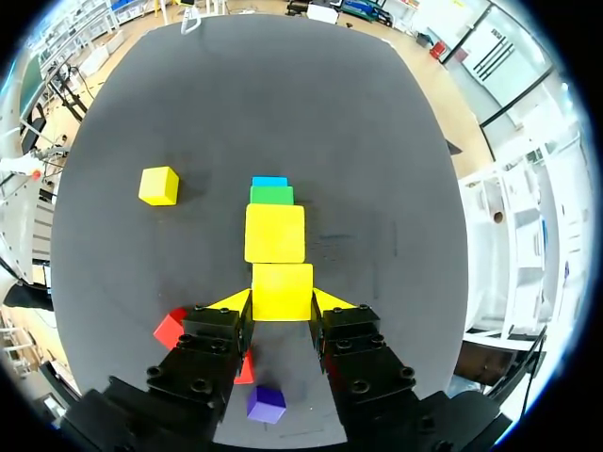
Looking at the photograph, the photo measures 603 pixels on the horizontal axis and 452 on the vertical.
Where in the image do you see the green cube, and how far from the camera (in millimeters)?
[271, 195], 131 millimeters

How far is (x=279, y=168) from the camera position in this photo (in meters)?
0.202

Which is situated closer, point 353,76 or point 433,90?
point 353,76

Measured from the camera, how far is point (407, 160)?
0.762 ft

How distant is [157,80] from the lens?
207 mm

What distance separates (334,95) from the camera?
0.785 ft

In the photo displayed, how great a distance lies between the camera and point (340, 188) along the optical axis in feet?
0.677

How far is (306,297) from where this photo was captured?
0.098 m

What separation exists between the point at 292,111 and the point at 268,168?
8.7 cm

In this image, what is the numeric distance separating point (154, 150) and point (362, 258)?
26.3 cm

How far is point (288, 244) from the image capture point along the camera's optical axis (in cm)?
9.7

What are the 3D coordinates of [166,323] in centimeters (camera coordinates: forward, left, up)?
(12.7, 10.3, -8.8)

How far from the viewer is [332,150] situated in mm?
216

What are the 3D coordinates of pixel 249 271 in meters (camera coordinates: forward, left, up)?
(0.176, 0.036, -0.048)

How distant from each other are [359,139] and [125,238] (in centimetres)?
29.8

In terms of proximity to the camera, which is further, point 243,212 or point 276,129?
point 276,129

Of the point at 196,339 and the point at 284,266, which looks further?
the point at 284,266

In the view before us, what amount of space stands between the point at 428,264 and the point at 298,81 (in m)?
0.305
